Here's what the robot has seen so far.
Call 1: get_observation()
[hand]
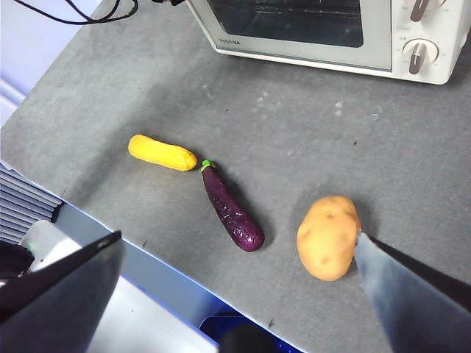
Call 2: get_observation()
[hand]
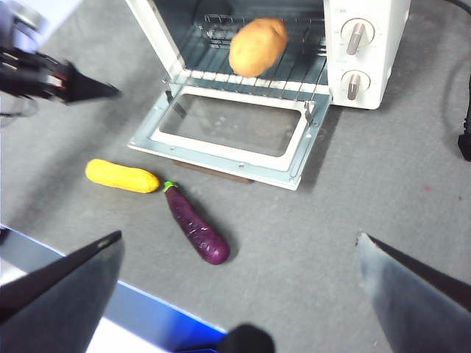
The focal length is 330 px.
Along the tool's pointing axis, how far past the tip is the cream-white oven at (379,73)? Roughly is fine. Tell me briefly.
That'd be 32 centimetres.
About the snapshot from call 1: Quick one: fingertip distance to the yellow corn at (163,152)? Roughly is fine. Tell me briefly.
Estimated at 41 centimetres.
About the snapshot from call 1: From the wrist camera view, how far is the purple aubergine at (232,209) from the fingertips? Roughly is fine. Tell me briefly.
About 29 centimetres from the purple aubergine at (232,209).
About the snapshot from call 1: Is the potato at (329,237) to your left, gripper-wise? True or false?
False.
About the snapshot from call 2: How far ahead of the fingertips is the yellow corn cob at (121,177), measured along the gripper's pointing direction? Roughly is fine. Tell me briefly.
The yellow corn cob at (121,177) is 37 centimetres ahead.
